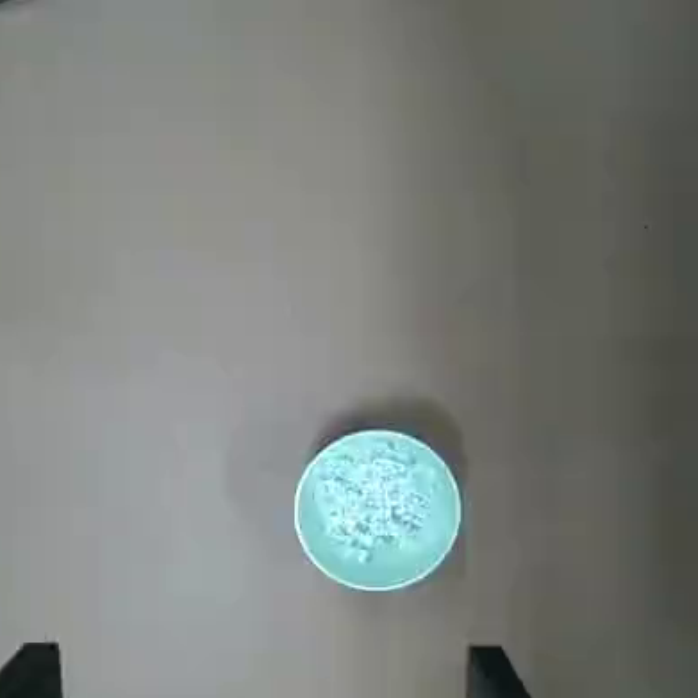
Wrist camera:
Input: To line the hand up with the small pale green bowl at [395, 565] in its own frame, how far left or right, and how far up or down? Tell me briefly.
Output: Shift 7.8 cm to the right and 11.8 cm down.
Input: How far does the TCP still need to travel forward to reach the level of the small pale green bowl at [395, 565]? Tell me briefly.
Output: Something like 42.6 cm.
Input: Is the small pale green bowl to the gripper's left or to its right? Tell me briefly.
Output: Hmm, right.
